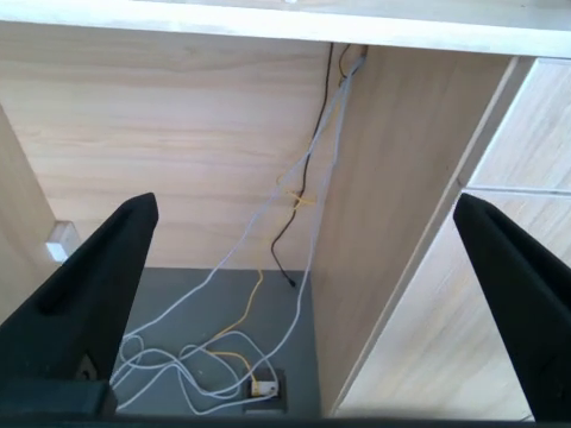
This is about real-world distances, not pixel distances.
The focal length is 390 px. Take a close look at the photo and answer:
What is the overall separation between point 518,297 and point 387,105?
0.550 metres

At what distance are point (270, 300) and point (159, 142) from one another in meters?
0.555

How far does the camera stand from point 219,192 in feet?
3.441

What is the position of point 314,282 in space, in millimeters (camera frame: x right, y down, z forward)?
(85, 200, 1173)

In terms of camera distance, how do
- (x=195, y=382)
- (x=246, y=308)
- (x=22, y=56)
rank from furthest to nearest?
(x=246, y=308) → (x=195, y=382) → (x=22, y=56)

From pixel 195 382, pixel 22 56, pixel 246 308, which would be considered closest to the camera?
pixel 22 56

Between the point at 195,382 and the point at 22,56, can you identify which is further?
the point at 195,382

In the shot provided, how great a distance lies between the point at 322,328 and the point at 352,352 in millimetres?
290

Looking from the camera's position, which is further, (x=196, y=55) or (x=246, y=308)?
(x=246, y=308)

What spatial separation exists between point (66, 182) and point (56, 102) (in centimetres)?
23.2

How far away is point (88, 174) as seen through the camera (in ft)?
3.292

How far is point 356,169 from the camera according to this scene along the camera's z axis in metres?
0.765

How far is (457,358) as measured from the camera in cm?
62.8

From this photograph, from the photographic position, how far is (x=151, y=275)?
1.247 metres

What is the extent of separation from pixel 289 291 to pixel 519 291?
3.749ft

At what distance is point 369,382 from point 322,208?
481mm

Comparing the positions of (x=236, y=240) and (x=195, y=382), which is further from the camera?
(x=236, y=240)

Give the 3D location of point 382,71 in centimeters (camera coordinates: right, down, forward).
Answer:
(15.3, -22.3, 64.4)

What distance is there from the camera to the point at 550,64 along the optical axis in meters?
0.285

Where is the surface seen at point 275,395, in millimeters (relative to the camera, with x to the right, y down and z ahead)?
(-26, 466, 1030)

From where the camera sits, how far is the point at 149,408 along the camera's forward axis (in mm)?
1004

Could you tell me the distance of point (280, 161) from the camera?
3.209 feet

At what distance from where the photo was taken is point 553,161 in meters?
0.347
